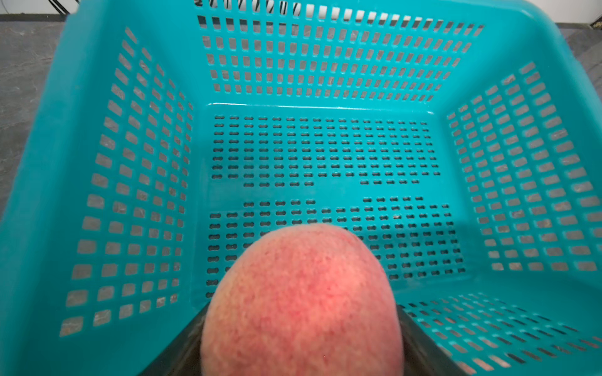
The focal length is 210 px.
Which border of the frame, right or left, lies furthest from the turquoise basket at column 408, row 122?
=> left
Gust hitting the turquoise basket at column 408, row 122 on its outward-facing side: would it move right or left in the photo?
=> left
